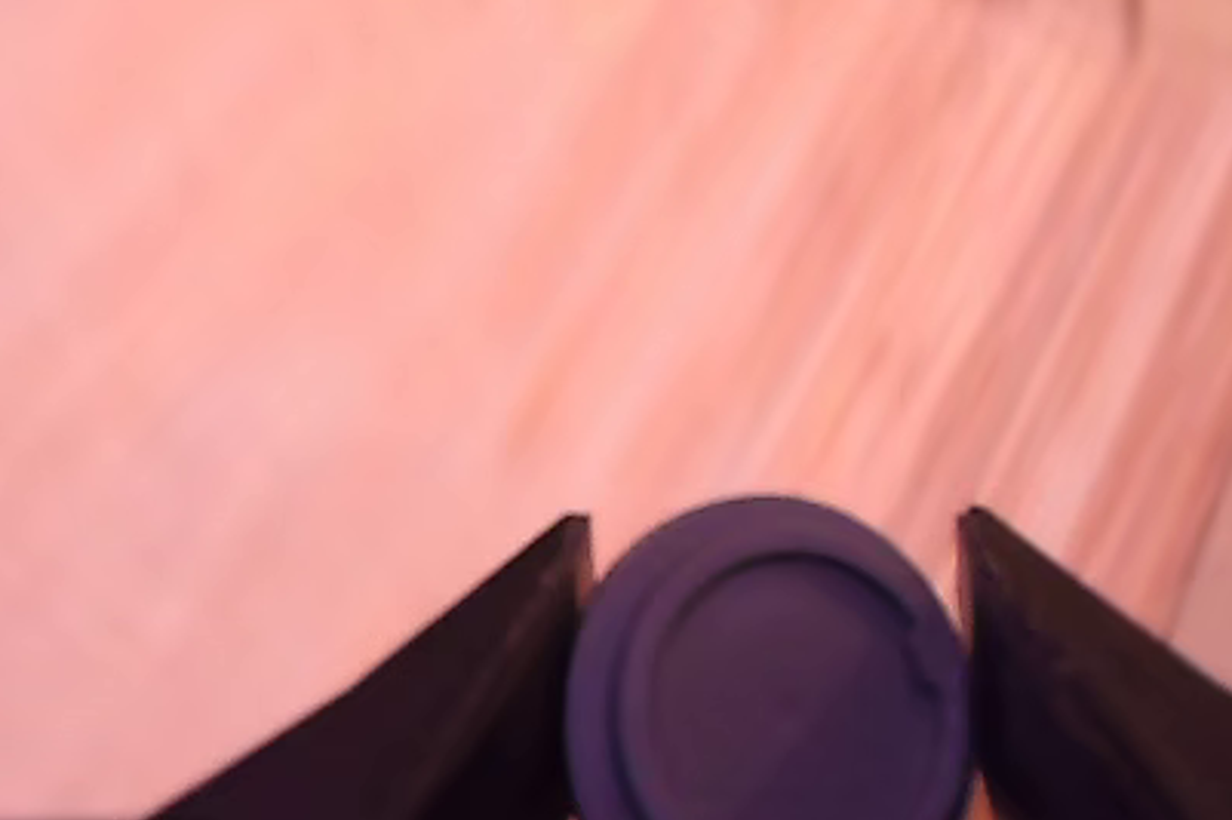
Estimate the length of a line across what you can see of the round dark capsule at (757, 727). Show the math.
True span ≈ 3.1 cm
Endpoints: (566, 727), (966, 727)
Span in the image = 966 - 566 = 400 px
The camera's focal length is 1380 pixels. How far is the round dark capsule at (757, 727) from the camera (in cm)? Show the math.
Depth = focal length * true span / span in the image = 1380 * 3.1 / 400 = 10.7 cm
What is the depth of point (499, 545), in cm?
20.9
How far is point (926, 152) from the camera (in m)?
0.25
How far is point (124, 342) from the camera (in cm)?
21.9
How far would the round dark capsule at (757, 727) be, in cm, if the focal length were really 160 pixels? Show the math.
Depth = focal length * true span / span in the image = 160 * 3.1 / 400 = 1.2 cm
